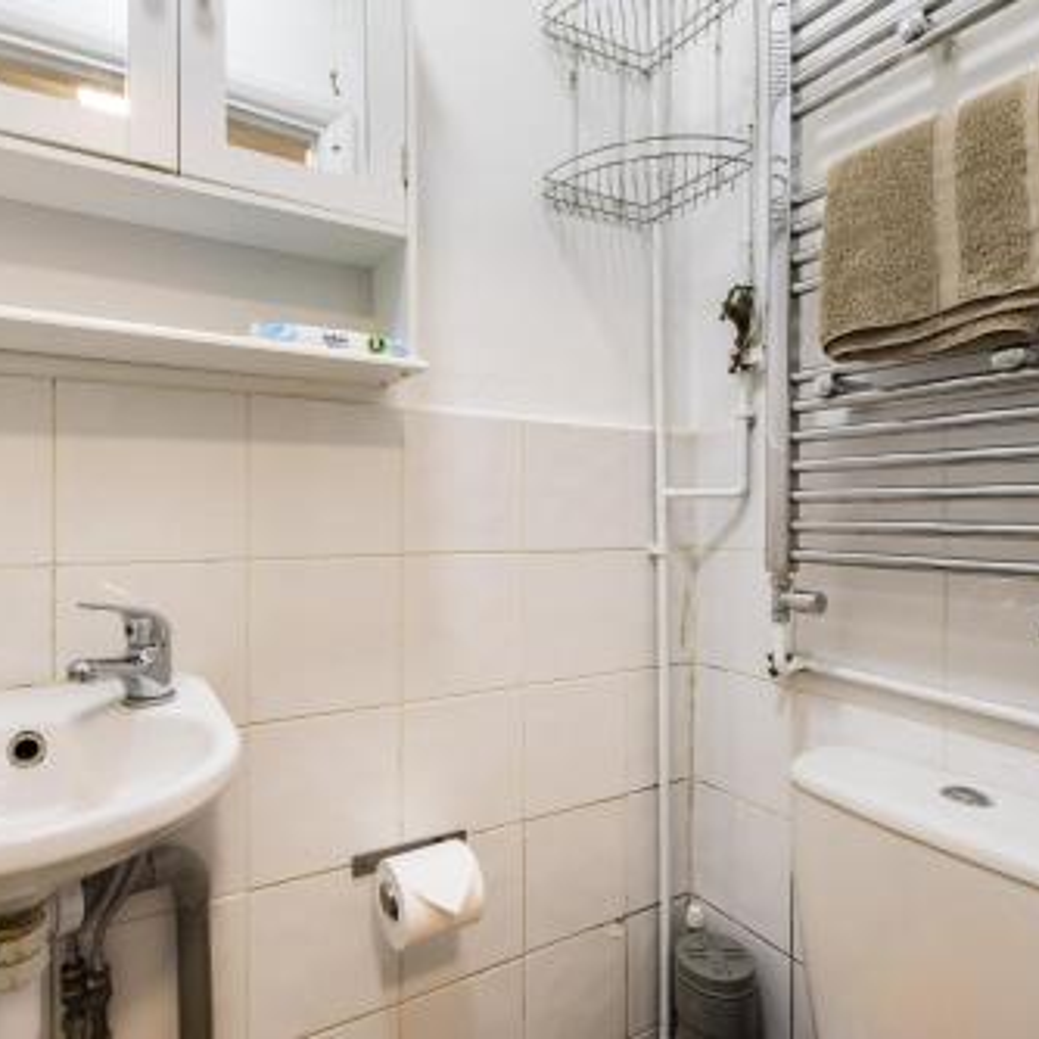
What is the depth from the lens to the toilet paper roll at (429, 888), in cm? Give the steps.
Edge pixels: (376, 911), (484, 873)
True size across the line of sight ≈ 16.4 cm
Apparent size = √((484 - 376)² + (911 - 873)²) = 114 px
Focal length ≈ 690 px
Depth = focal length × true size / apparent size = 690 × 16.4 / 114 = 99.3 cm
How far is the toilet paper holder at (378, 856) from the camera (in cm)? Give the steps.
Edge pixels: (349, 869), (467, 832)
True size across the line of sight ≈ 18.9 cm
Apparent size = √((467 - 349)² + (869 - 832)²) = 124 px
Depth = focal length × true size / apparent size = 690 × 18.9 / 124 = 105.2 cm
